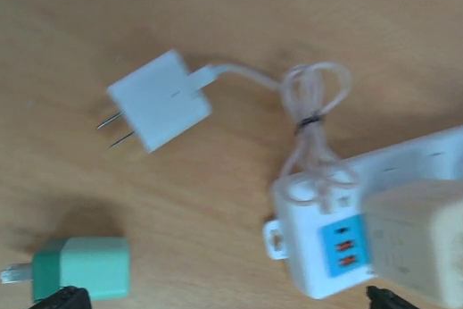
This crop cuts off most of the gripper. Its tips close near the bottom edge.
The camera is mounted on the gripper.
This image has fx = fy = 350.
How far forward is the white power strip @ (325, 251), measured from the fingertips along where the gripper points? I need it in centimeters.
approx. 10.7 centimeters
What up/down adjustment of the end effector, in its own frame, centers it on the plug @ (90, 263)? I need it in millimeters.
down: 36 millimeters
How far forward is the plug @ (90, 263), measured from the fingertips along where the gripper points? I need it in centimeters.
approx. 6.3 centimeters
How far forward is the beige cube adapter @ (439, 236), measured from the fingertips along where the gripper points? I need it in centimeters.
approx. 7.1 centimeters
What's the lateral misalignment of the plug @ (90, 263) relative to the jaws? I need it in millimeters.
left: 66 millimeters
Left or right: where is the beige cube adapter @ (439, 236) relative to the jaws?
right
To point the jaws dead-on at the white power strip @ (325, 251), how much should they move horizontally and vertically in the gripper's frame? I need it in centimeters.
right: 6.1 centimeters; down: 6.0 centimeters
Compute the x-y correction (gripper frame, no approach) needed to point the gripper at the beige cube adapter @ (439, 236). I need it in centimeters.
right: 10.3 centimeters; down: 2.4 centimeters
